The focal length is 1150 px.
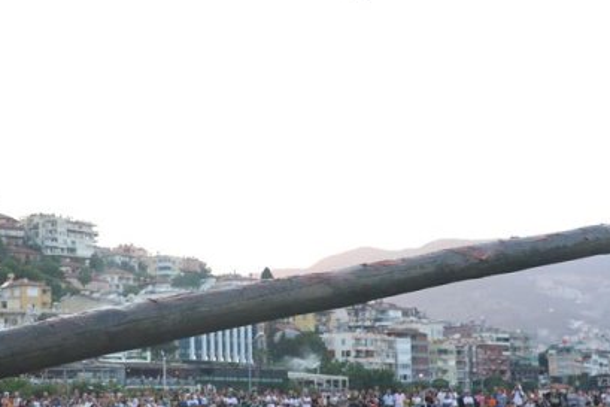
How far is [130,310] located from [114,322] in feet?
0.34

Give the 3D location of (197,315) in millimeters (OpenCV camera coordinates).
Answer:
(-521, 543, 5569)

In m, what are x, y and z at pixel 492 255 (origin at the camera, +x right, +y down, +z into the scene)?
(0.97, 0.28, 6.10)

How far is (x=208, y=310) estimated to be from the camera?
5.57 m

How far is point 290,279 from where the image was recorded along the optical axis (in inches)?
225

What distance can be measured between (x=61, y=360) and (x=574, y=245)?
9.04 feet

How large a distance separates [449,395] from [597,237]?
5219 cm

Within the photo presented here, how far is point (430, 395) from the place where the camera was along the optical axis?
57.9 metres

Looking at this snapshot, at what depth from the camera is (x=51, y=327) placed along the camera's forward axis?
550cm

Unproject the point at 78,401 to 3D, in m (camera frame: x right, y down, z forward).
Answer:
(-10.16, 8.90, 50.76)

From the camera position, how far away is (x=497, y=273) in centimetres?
622

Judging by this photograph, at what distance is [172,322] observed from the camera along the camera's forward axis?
5.57 m

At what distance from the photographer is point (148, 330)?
5.52 meters

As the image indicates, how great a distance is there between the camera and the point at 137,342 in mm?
5554

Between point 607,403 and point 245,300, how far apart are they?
6037cm

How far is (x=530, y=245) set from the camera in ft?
20.2
